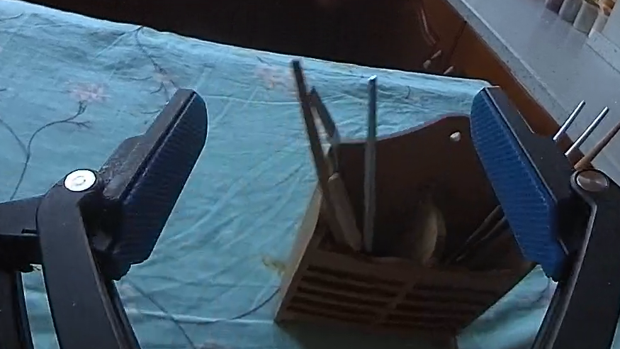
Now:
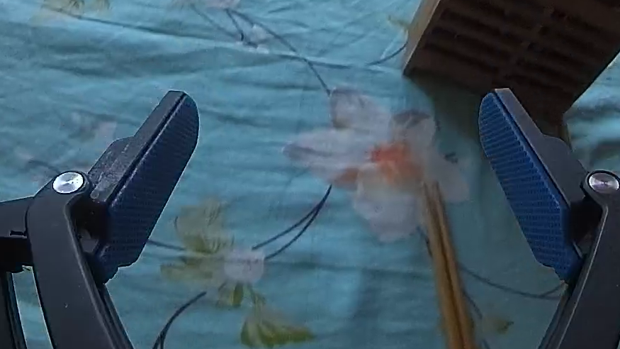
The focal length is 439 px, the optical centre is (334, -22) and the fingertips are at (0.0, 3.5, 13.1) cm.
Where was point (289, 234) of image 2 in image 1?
out of view
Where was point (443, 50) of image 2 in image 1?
[307, 311]
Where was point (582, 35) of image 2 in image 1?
[454, 294]
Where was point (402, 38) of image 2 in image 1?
[276, 282]
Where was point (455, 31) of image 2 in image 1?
[315, 300]
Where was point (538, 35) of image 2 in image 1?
[403, 299]
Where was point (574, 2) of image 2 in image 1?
[437, 276]
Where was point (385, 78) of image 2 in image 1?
[255, 330]
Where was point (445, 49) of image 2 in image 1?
[309, 310]
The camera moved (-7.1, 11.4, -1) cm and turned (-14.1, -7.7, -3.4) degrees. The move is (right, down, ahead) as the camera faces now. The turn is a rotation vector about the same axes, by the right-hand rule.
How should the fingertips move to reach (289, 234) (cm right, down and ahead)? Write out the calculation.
Match in image 1: out of view, so can't triangulate
Depth ≈ 19.7 cm
Right of the camera ≈ -2.3 cm
Down from the camera ≈ 13.1 cm
Offset = (right, down, depth) - fingertips = (-2.3, 13.1, 19.7) - (0.0, 3.5, 13.1) = (-2.3, 9.6, 6.6) cm
Between the fingers? no
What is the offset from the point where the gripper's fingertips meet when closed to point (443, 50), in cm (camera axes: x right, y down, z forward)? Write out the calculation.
Match in image 1: (307, 311)
Lens distortion: too large to triangulate
Depth ≈ 29.9 cm
Right of the camera ≈ 7.6 cm
Down from the camera ≈ 5.1 cm
Offset = (right, down, depth) - fingertips = (7.6, 5.1, 29.9) - (0.0, 3.5, 13.1) = (7.6, 1.6, 16.8) cm
Between the fingers? no
